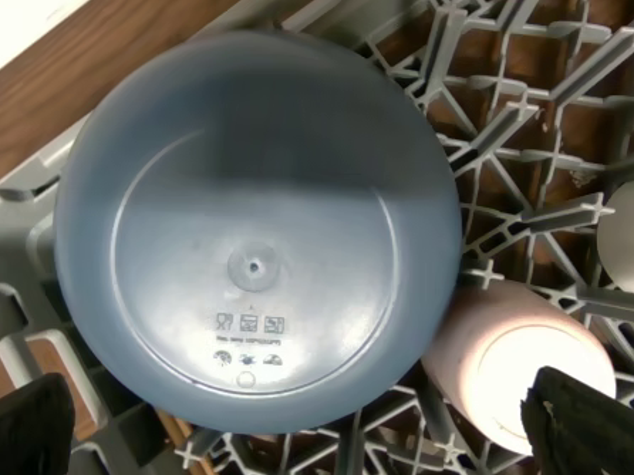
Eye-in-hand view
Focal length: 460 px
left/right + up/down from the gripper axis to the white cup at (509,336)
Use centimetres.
8.4 right, then 3.6 down
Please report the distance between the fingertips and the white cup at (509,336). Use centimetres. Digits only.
11.9
